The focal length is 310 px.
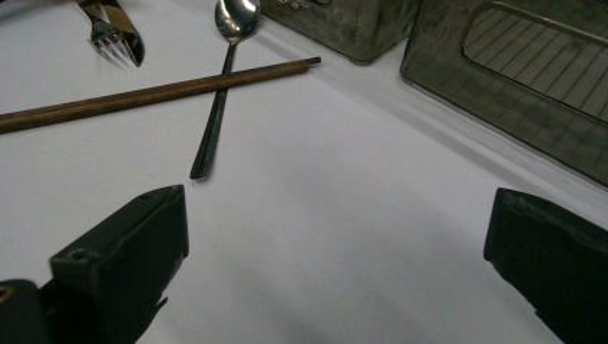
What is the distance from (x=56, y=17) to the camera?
275mm

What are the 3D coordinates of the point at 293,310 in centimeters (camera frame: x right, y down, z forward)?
(-0.4, 5.6, 12.5)

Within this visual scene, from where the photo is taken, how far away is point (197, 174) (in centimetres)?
16.4

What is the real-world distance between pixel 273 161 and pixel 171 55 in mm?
134

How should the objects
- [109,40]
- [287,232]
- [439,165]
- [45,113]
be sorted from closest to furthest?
1. [287,232]
2. [439,165]
3. [45,113]
4. [109,40]

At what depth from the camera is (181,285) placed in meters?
0.132

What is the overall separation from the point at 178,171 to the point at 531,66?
0.243 m

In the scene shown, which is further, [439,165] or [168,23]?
[168,23]

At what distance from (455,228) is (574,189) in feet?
0.226

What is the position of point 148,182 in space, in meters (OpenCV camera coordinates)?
(-0.082, 0.006, 0.165)

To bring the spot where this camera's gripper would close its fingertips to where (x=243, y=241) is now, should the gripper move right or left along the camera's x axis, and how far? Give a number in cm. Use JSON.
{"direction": "left", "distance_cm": 3.7}

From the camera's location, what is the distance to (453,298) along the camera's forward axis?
0.126 meters

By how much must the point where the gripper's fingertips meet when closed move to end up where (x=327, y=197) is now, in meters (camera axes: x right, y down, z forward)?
(0.003, 0.006, 0.045)

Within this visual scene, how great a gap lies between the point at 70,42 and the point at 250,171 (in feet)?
0.681

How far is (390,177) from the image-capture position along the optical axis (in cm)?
16.3

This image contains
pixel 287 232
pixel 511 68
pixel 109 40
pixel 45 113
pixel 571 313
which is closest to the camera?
pixel 571 313

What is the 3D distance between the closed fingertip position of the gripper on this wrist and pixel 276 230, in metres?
0.046

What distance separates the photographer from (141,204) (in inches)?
2.87

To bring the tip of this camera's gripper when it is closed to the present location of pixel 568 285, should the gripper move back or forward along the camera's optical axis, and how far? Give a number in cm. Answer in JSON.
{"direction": "back", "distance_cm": 4.7}

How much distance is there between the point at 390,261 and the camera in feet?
0.446

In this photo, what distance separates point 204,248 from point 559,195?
0.176 meters

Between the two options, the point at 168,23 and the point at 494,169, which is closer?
the point at 494,169

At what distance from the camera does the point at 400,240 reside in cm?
14.2

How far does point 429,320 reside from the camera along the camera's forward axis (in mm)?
121

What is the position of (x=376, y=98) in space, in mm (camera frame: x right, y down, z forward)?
(47, -47, 200)

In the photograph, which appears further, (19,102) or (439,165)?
(19,102)

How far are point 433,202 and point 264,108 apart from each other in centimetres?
11.4
